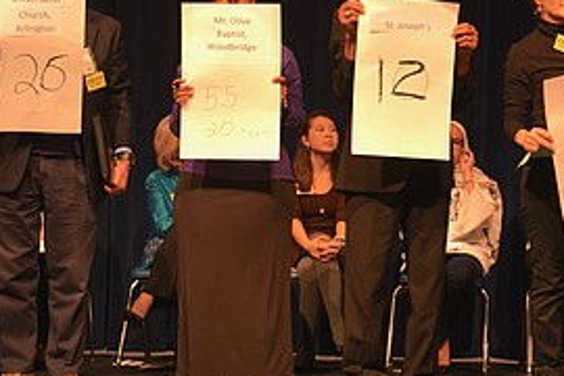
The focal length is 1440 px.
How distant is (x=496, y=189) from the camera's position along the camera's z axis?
650 centimetres

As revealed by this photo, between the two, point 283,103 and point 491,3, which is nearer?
point 283,103

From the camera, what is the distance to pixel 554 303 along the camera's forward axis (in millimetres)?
4687

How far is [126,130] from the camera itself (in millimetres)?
4874

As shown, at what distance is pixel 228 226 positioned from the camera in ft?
15.6

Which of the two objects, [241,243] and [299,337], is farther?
[299,337]

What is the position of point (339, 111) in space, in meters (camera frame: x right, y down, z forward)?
(0.28, -0.37, 7.02)

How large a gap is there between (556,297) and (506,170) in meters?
2.29

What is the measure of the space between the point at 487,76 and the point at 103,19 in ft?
8.75

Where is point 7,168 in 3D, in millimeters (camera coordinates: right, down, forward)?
(-883, -65, 4663)

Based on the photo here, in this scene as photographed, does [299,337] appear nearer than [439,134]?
No

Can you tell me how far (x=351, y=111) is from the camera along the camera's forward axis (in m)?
4.62

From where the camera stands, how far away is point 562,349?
4883 mm

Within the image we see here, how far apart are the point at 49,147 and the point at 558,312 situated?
175cm

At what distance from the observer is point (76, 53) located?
4592 mm

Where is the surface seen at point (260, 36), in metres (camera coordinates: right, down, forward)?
(-0.07, -0.48, 4.57)

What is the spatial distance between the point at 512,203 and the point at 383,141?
253 cm

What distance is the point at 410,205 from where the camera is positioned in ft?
15.5

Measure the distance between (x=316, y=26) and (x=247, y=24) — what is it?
2.58 metres

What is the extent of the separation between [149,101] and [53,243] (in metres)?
2.59

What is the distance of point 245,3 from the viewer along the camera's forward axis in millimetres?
4881
